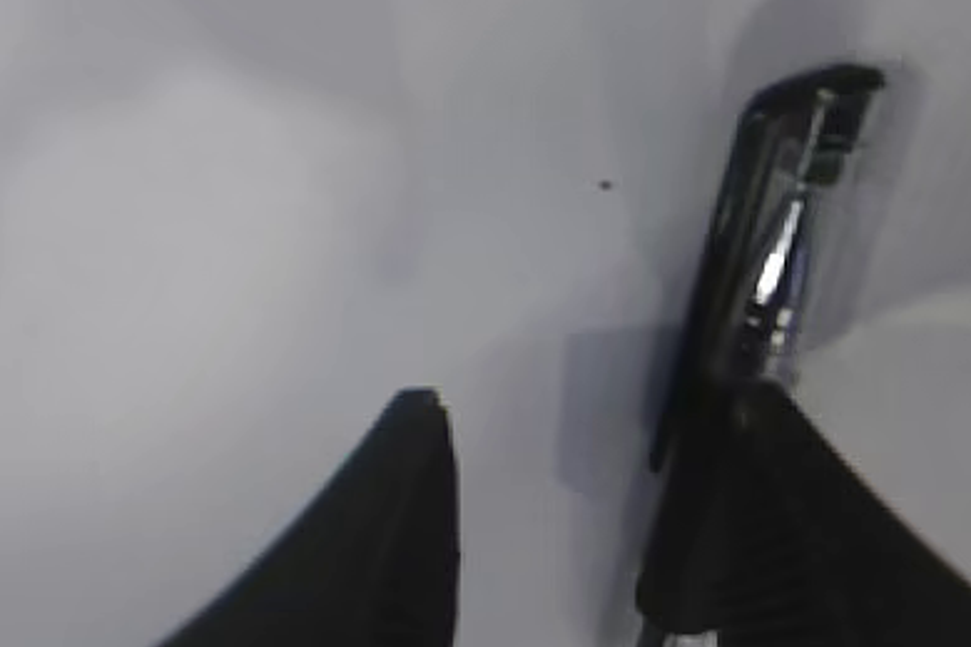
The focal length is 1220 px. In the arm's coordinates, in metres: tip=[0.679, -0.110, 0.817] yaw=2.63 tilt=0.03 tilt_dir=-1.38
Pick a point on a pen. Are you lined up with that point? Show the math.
Pen: pixel (763, 284)
Going straight down, the gripper lands at: (576, 312)
Error right in the image ≈ 0.020 m
Error up in the image ≈ 0.008 m
Image right, in the arm's axes = (cos(yaw), sin(yaw)) = (cos(2.63), sin(2.63)) = (-0.872, 0.490)
Image up, in the arm's axes = (-sin(yaw), cos(yaw)) = (-0.490, -0.872)
Move = error right · image right + error up · image up = 0.020 · (-0.872, 0.490) + 0.008 · (-0.490, -0.872) = (-0.021, 0.003) m
New position = tip + move = (0.679, -0.110) + (-0.021, 0.003) = (0.658, -0.107) m
Distance to move = √((-0.021)² + 0.003²) = 0.021 m
Lined up (within 0.02 m)? 0.021 ≥ 0.02, so no
